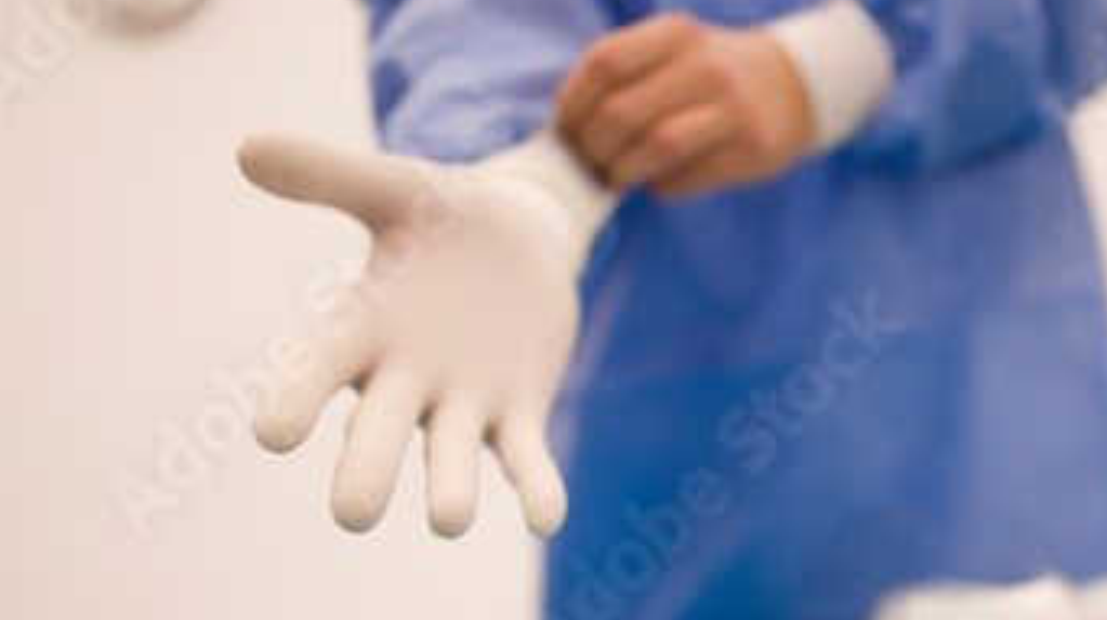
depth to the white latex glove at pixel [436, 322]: 64.9 centimetres
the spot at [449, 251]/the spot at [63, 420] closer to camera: the spot at [449, 251]
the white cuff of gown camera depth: 86.6 centimetres
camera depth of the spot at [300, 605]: 90.1 centimetres
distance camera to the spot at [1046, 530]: 98.9 centimetres
